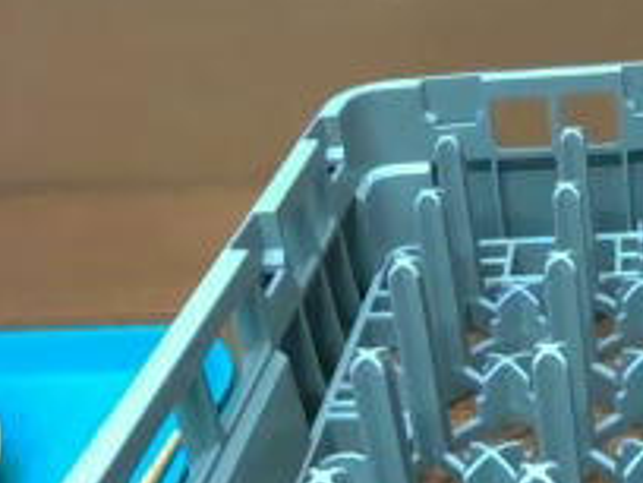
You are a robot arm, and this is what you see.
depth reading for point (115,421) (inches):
11
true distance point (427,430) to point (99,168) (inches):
15
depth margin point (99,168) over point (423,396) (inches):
13
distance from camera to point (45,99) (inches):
27
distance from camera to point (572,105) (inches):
19
